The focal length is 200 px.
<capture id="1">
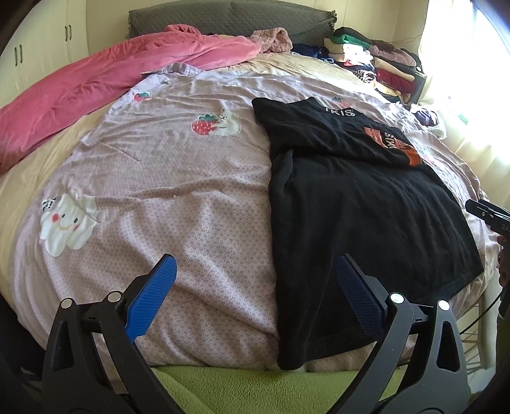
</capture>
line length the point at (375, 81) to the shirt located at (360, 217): 178 cm
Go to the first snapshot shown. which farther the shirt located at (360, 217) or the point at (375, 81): the point at (375, 81)
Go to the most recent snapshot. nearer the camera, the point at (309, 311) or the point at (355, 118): the point at (309, 311)
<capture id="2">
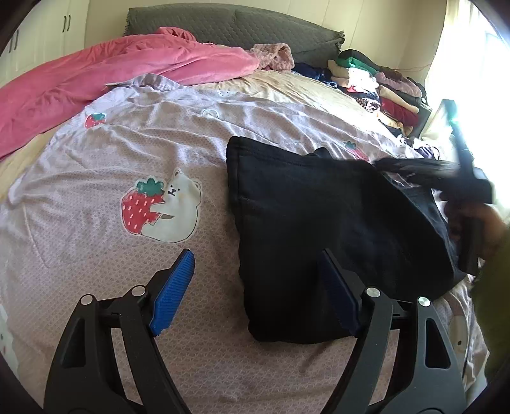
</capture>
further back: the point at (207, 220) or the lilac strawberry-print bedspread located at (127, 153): the lilac strawberry-print bedspread located at (127, 153)
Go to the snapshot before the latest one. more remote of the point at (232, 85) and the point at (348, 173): the point at (232, 85)
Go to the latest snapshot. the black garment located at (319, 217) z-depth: 17 cm
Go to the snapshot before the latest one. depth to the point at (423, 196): 25 cm
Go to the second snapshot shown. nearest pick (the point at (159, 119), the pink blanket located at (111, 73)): the point at (159, 119)
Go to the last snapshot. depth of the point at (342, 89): 132 cm
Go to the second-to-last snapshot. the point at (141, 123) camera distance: 31 cm
